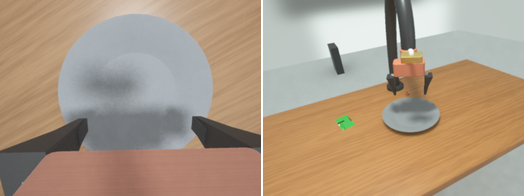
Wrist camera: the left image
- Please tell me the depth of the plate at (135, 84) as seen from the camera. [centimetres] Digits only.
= 25.4
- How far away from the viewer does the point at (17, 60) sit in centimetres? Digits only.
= 24.5
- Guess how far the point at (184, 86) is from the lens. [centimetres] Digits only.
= 25.3
